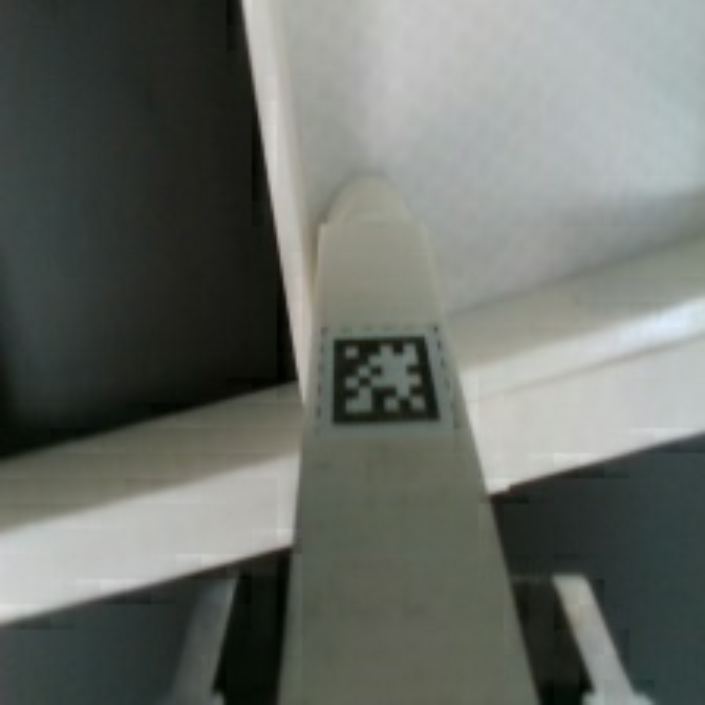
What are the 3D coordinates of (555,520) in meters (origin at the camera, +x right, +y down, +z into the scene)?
(0.083, 0.041, 0.209)

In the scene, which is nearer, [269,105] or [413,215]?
[269,105]

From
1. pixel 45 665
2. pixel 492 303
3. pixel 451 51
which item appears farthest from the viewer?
pixel 45 665

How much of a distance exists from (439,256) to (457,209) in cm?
1.1

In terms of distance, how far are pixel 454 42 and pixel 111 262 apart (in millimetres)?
126

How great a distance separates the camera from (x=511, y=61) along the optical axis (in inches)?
6.39

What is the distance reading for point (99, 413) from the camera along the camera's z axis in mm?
191

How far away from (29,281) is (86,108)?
4.4 centimetres

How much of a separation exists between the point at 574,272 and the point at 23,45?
0.19 m

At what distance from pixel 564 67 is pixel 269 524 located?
0.13m

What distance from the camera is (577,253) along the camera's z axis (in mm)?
180

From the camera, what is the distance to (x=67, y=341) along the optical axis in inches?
7.23

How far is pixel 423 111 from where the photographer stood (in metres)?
0.17

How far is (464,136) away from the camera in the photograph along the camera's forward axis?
6.61 inches

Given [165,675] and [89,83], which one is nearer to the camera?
[89,83]

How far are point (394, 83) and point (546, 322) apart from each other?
0.07 meters

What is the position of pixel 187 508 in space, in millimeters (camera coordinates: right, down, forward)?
(-58, 31, 169)

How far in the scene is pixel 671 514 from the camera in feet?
0.69

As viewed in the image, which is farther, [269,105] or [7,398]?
[7,398]

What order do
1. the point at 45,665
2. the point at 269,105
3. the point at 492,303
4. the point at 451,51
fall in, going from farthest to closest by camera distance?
the point at 45,665, the point at 492,303, the point at 451,51, the point at 269,105

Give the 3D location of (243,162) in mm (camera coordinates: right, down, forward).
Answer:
(-39, -35, 170)

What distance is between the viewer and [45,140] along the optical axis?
0.544ft

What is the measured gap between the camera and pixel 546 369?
0.16m
